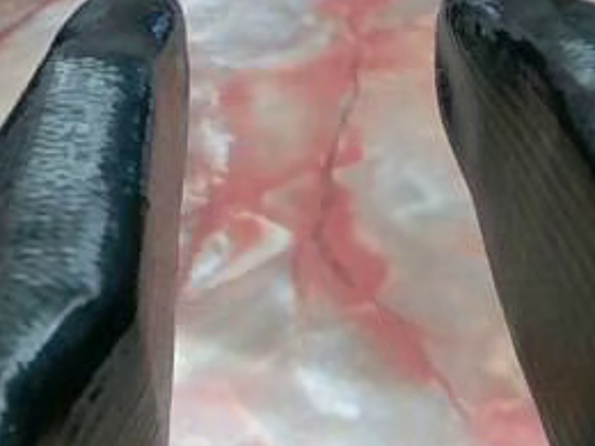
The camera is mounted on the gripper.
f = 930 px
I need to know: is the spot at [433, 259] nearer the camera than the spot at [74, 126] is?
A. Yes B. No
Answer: B
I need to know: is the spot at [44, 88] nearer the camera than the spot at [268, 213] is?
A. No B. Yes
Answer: B
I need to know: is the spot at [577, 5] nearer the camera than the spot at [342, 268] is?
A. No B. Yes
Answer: B
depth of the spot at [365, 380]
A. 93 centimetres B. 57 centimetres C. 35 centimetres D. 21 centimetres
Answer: D
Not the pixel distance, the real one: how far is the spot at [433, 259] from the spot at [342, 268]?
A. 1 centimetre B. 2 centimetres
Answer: B
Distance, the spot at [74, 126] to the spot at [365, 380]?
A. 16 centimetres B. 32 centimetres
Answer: A
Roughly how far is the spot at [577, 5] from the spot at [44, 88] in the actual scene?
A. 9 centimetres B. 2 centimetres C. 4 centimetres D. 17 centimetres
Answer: C
